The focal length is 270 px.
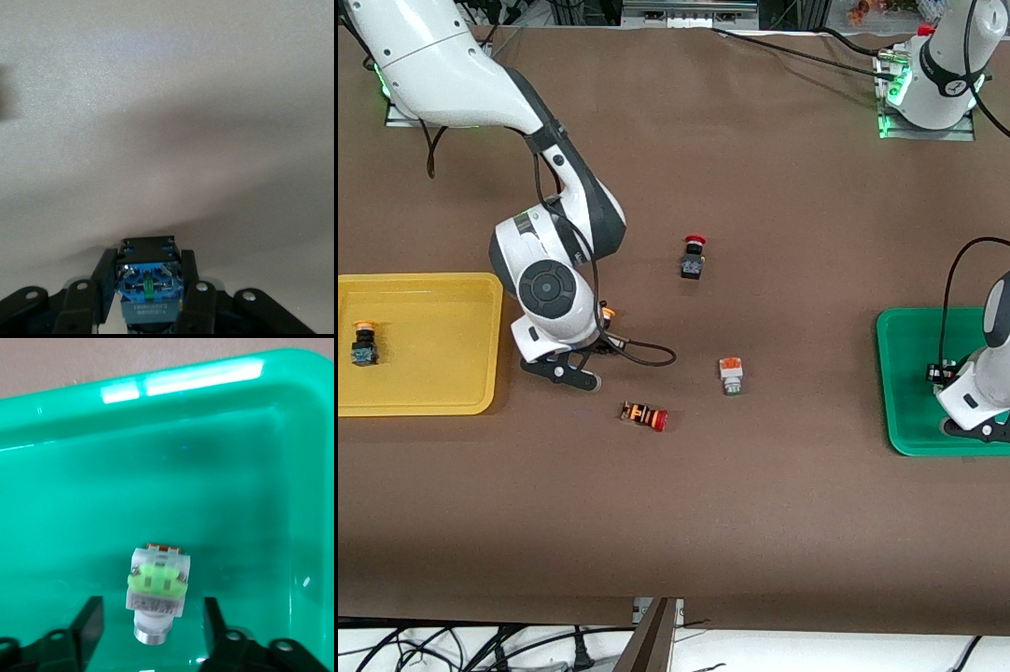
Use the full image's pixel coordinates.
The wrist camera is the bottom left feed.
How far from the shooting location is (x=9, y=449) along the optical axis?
0.17m

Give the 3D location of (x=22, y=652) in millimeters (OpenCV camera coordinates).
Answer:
(-58, 60, 108)

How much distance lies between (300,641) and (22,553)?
0.21 metres

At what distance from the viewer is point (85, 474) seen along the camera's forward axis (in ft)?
0.58

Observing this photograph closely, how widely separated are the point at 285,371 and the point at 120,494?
0.377ft

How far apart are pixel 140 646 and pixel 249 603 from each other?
0.311 feet

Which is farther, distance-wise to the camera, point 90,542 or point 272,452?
point 90,542

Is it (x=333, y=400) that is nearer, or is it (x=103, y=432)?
(x=333, y=400)

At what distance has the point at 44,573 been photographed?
0.665ft

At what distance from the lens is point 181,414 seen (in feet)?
0.51

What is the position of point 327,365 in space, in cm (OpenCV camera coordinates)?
(7.2, -6.2, 11.9)

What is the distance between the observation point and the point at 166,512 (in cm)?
17.9

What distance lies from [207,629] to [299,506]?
93mm

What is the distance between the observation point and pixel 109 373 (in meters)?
0.16

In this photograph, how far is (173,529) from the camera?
0.18 meters

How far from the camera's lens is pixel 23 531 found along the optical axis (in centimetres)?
19.3

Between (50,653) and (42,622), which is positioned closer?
(50,653)
